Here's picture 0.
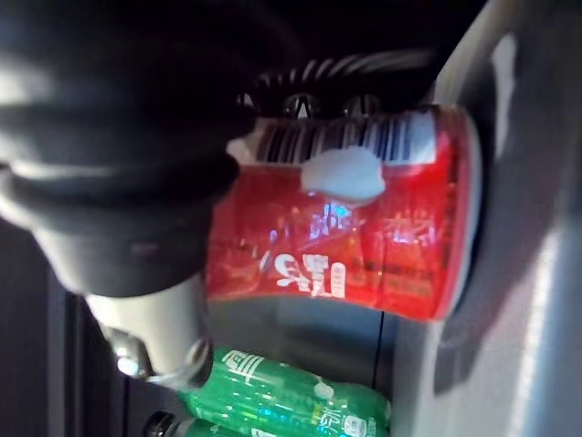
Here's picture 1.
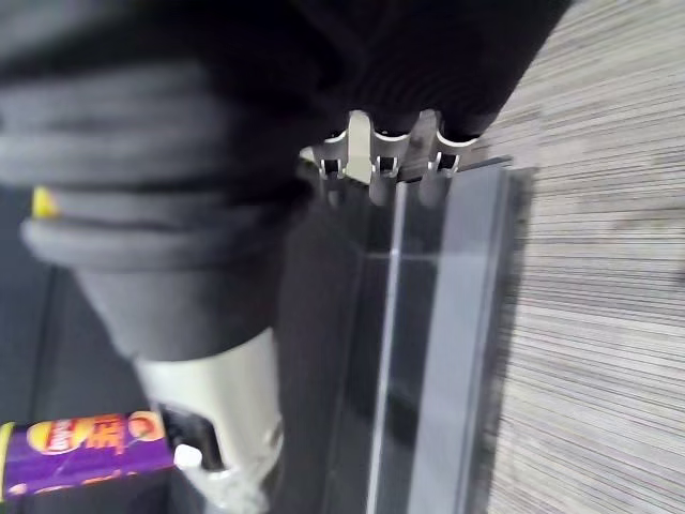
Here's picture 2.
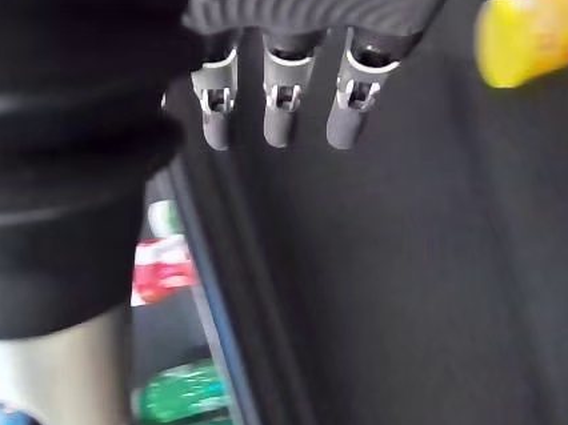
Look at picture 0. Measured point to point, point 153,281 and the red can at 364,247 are 5.4 centimetres apart.
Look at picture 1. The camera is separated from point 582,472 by 51.4 centimetres.
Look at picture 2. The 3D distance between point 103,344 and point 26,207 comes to 3.4 centimetres.
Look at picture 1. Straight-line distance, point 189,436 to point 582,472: 66.5 centimetres.
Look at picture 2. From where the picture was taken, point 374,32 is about 10.5 centimetres away.
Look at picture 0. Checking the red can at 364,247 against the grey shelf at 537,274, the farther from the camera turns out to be the red can.
